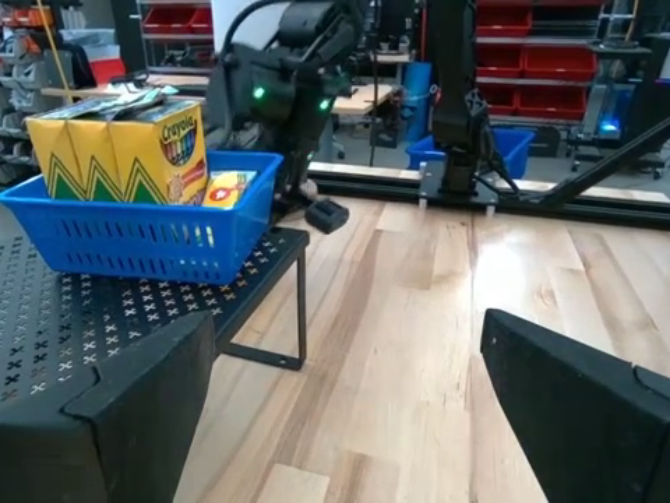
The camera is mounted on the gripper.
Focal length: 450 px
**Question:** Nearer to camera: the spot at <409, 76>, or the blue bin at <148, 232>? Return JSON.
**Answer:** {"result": "blue bin at <148, 232>"}

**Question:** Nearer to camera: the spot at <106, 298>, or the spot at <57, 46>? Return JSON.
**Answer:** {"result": "spot at <106, 298>"}

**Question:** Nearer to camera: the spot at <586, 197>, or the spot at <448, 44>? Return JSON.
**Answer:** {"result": "spot at <448, 44>"}

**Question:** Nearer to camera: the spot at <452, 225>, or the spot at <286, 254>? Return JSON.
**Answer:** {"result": "spot at <286, 254>"}

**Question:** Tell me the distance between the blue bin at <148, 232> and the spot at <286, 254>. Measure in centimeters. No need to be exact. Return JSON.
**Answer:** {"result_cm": 10}

